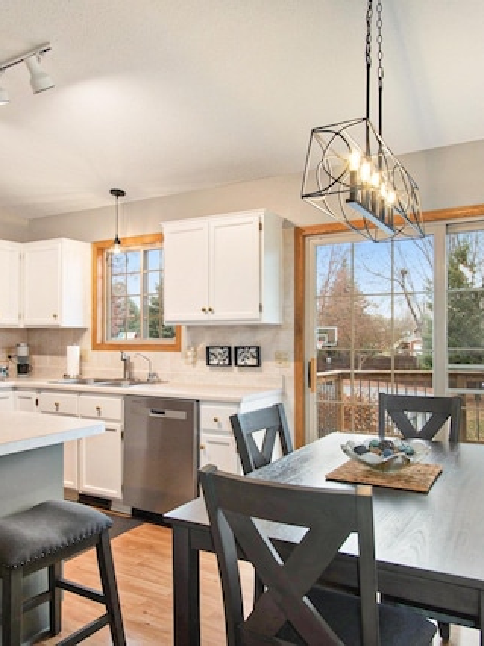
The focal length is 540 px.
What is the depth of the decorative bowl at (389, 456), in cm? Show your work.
Endpoints: (341, 445), (424, 452)
Physical span ≈ 32.1 cm
Apparent span = sqrt((424 - 341)^2 + (452 - 445)^2) = 83 px
Depth = focal length * physical span / apparent span = 540 * 32.1 / 83 = 208.8 cm
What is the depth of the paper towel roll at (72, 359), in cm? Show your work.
Endpoints: (73, 344), (72, 378)
Physical span ≈ 30.8 cm
Apparent span = sqrt((73 - 72)^2 + (378 - 344)^2) = 34 px
Depth = focal length * physical span / apparent span = 540 * 30.8 / 34 = 489.2 cm
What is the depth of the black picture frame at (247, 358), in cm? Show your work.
Endpoints: (233, 356), (261, 356)
Physical span ≈ 21.3 cm
Apparent span = 261 - 233 = 28 px
Depth = focal length * physical span / apparent span = 540 * 21.3 / 28 = 410.8 cm
